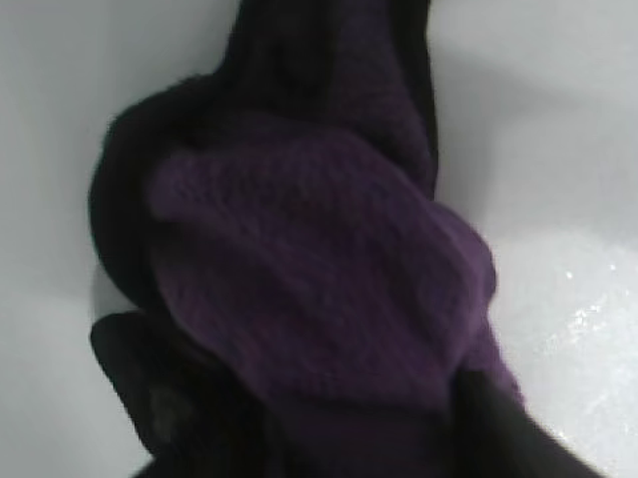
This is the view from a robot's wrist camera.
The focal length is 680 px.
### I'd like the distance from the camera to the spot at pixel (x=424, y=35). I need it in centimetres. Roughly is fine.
Estimated at 12 cm.

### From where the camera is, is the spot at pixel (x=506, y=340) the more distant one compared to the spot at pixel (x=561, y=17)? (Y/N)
Y

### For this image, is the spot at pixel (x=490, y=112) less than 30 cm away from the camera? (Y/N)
Y

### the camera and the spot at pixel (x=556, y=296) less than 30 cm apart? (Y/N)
Y

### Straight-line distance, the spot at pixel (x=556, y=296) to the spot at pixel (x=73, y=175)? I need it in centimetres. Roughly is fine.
Close to 10 cm.

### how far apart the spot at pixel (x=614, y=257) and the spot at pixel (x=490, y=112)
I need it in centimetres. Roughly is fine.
4 cm

